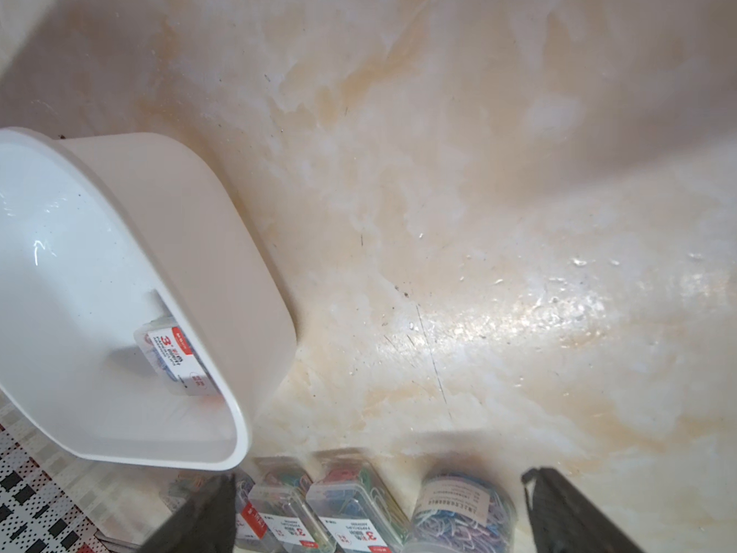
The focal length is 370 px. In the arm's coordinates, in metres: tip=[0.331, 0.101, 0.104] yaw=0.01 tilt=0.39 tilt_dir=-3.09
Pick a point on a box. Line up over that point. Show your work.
Box: at (18, 265)
Going straight down, the gripper lands at: (460, 315)
Offset right in the picture ≈ -0.310 m
Offset up in the picture ≈ -0.017 m (measured parallel to the ground, though from here the point appears above the landing spot)
Picture right, in the arm's axes = (cos(yaw), sin(yaw)) = (cos(0.01), sin(0.01)) = (1.000, 0.010)
Picture up, in the arm's axes = (-sin(yaw), cos(yaw)) = (-0.010, 1.000)
Move = offset right · picture right + offset up · picture up = -0.310 · (1.000, 0.010) + (-0.017) · (-0.010, 1.000) = (-0.310, -0.020) m
Target = tip + move = (0.331, 0.101) + (-0.310, -0.020) = (0.021, 0.081) m
Length of the move = √((-0.310)² + (-0.020)²) = 0.311 m
Lined up to begin with (within 0.02 m)? 0.311 ≥ 0.02, so no
